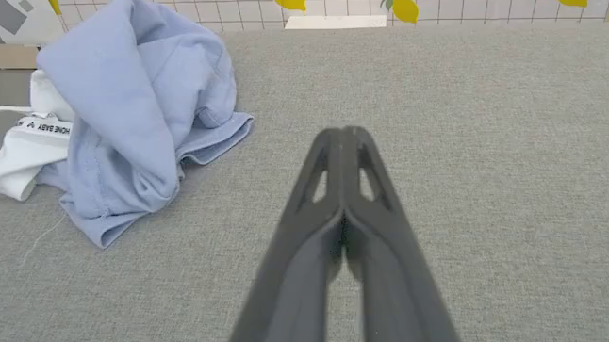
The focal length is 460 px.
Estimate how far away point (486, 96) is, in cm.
35.9
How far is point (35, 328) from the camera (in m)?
0.242
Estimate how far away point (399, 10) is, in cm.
99.5
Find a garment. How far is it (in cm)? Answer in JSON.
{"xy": [137, 97], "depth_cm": 28.9}
